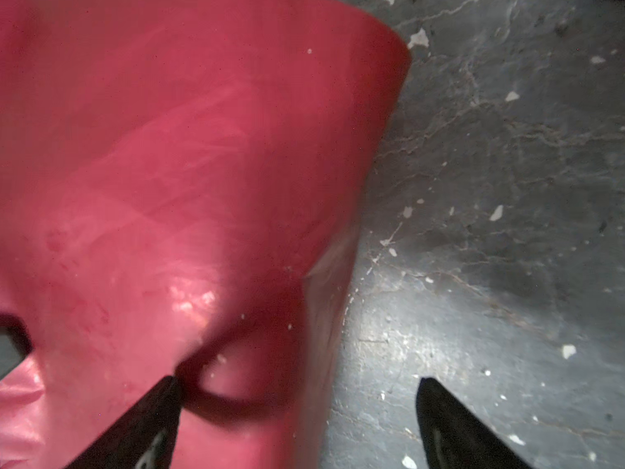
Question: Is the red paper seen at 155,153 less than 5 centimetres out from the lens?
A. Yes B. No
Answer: B

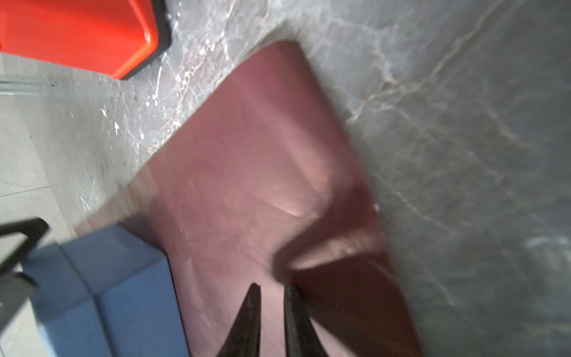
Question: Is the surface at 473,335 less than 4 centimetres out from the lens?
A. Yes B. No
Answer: B

